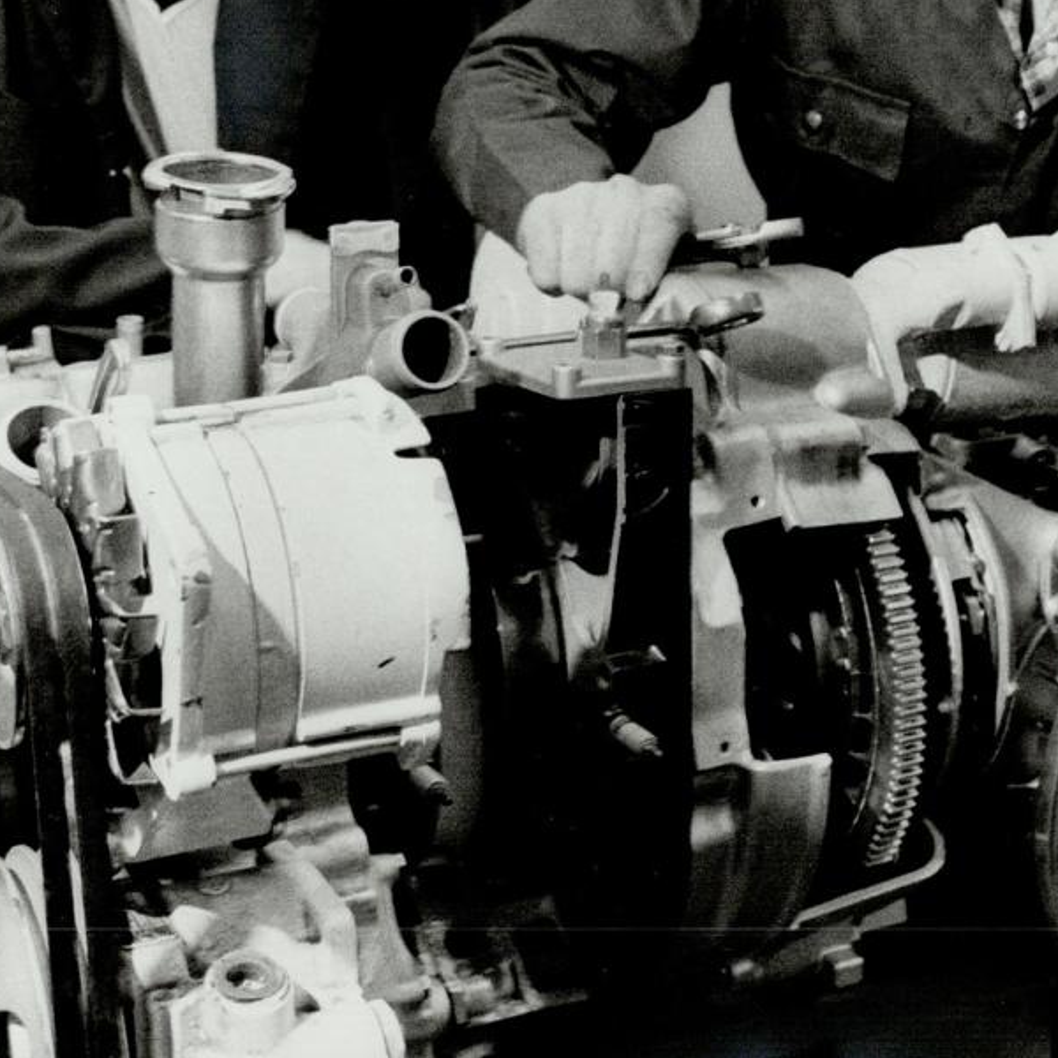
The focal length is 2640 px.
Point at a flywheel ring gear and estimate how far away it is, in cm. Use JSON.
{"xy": [891, 700], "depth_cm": 133.1}
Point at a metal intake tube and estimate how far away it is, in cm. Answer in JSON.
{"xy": [217, 265], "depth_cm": 122.4}
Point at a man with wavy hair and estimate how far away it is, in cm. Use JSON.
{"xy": [1035, 69], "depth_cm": 191.5}
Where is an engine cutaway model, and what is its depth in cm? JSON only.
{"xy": [540, 695], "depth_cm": 129.9}
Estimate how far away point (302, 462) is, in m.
1.169
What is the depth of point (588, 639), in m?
1.275
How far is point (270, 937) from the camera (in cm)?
116.2
